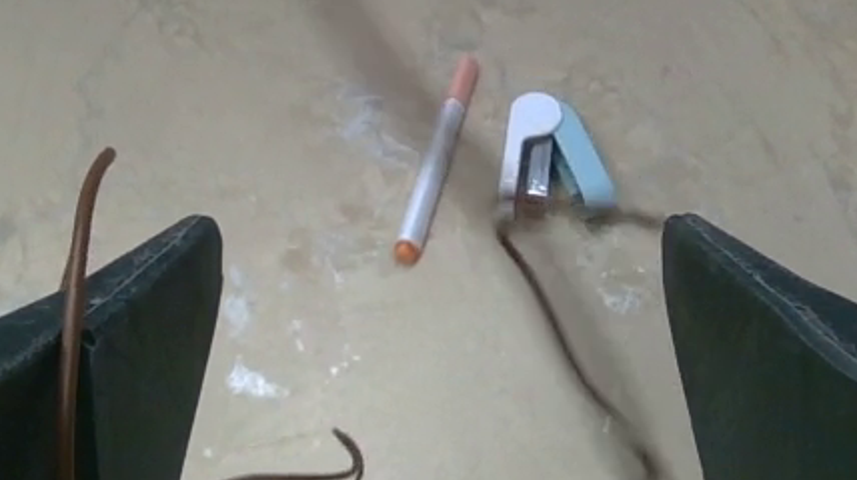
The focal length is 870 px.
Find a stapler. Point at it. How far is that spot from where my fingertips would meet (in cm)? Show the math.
Where the fingertips would meet: at (439, 230), depth ≈ 15.0 cm
Stapler: at (547, 139), depth ≈ 43.0 cm
Ahead = object depth - fingertip depth = 43.0 - 15.0 = 28.0 cm
Right of the fingertips ≈ 5.0 cm
Down from the fingertips ≈ -1.7 cm
Straight-line distance = √(ahead² + right² + down²) = √(28.0² + 5.0² + (-1.7)²) = 28.5 cm
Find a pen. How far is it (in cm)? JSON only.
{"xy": [435, 167], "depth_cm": 44.3}
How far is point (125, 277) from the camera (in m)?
0.11
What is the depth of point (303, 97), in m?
0.48
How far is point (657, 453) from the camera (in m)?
0.37
